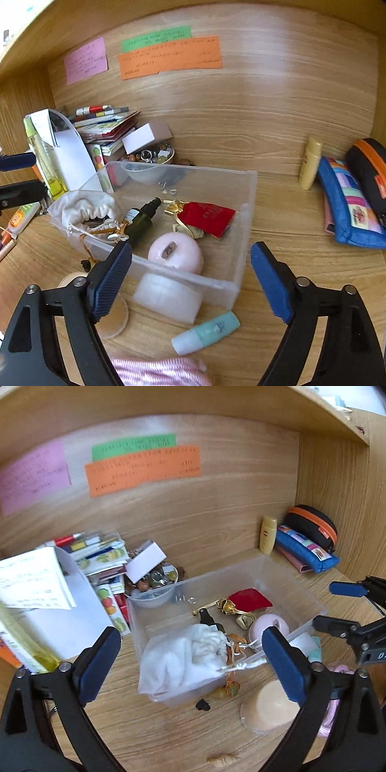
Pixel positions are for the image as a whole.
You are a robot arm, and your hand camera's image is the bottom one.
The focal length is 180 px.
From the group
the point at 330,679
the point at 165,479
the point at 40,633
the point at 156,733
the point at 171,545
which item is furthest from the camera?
the point at 171,545

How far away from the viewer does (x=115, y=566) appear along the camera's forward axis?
0.748 ft

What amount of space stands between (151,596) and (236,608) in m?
0.139

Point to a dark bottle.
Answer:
[210,620]

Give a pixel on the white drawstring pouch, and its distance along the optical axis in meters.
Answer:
[183, 659], 0.164 meters

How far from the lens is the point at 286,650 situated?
81mm

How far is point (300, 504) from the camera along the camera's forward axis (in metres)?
0.444

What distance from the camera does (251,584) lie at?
1.167ft

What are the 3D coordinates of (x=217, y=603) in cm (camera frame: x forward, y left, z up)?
(31.9, -4.3, -4.2)

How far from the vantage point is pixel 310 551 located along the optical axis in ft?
1.171

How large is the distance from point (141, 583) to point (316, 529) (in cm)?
41.3

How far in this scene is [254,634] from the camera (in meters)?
0.237

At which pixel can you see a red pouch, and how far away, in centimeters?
(249, 600), 30.2 centimeters

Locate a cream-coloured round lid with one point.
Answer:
(268, 704)

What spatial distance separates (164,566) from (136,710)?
0.823 ft

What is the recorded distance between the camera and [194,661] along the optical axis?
0.160 m

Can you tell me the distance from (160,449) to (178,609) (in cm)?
29.1

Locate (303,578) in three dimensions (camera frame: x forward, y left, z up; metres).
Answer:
(0.380, -0.265, 0.001)

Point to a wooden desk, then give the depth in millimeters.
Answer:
(162, 722), 183 millimeters

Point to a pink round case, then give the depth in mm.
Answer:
(263, 622), 241 mm

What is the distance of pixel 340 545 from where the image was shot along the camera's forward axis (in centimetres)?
36.4

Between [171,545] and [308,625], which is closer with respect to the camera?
[308,625]

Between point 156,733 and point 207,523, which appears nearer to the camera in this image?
point 156,733
